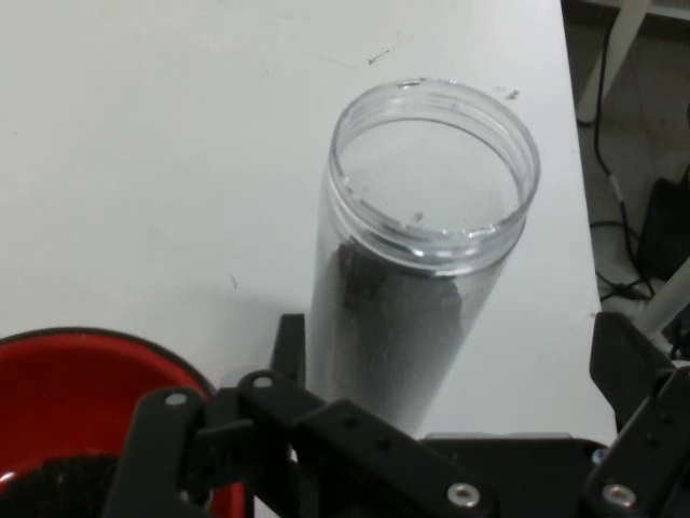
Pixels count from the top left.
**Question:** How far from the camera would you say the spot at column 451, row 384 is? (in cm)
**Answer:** 33.7 cm

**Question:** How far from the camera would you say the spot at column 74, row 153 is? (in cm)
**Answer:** 40.2 cm

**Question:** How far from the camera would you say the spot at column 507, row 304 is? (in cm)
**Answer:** 36.5 cm

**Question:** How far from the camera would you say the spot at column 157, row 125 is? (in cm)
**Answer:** 42.1 cm

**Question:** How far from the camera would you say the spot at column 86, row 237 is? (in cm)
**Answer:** 37.0 cm

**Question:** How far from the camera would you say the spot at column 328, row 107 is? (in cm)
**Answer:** 44.1 cm

